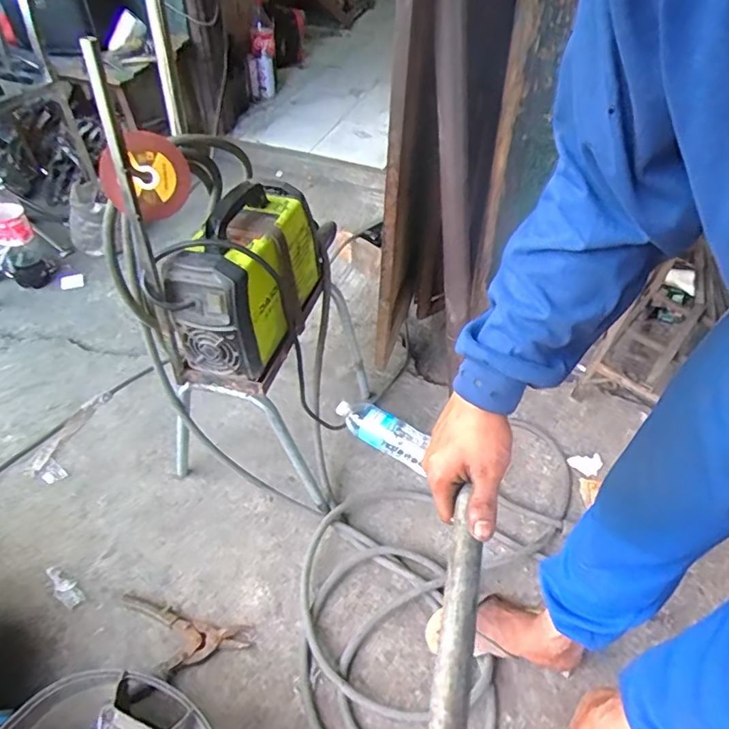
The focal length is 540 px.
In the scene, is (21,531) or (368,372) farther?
(368,372)

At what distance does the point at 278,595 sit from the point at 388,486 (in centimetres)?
29.5

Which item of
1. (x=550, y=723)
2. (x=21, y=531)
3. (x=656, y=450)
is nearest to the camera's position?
(x=656, y=450)

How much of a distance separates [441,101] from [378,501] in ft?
2.310

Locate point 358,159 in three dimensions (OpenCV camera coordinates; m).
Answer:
(-0.024, -0.746, 1.958)

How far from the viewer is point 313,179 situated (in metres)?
1.862

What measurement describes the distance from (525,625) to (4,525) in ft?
2.976

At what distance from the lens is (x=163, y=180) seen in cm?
65.5

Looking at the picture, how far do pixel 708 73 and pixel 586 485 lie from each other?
0.974 meters

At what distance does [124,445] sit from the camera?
1.104 meters

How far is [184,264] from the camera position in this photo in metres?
0.694

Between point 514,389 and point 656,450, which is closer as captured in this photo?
point 514,389

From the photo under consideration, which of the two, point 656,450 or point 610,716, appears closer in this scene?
point 656,450

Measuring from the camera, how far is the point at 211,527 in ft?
3.271

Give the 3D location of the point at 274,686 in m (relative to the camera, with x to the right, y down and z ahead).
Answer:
(-0.137, 0.492, 0.821)

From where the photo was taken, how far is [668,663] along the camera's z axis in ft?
1.976

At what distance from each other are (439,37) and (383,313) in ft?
1.648

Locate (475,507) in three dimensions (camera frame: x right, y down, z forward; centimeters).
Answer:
(8.7, 11.3, 42.3)

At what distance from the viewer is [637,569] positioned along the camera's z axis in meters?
0.613

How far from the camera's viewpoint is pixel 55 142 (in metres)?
1.594

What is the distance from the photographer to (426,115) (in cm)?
97.0

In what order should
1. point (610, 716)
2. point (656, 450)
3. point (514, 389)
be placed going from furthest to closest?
point (610, 716) > point (656, 450) > point (514, 389)

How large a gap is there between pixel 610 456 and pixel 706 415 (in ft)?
2.406
